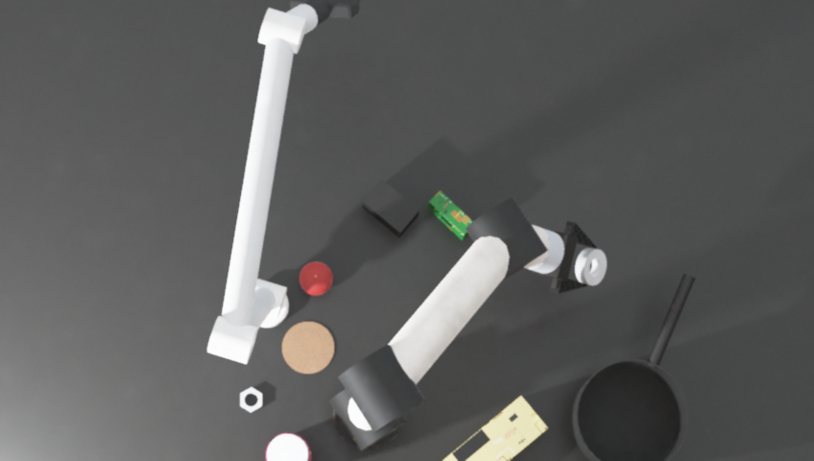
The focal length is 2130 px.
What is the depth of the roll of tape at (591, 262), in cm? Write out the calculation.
True size ≈ 6.4 cm
Endpoints: (586, 284), (595, 248)
Apparent size = √((595 - 586)² + (284 - 248)²) = 37 px
Distance from the camera = focal length · true size / apparent size = 2130 · 6.4 / 37 = 368.4 cm
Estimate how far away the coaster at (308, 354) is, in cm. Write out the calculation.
True size ≈ 9.2 cm
Endpoints: (308, 322), (308, 373)
Apparent size = 373 - 322 = 51 px
Distance from the camera = focal length · true size / apparent size = 2130 · 9.2 / 51 = 384.2 cm
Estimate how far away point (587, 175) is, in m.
3.903
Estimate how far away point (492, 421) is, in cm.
376.8
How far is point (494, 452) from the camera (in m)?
3.760
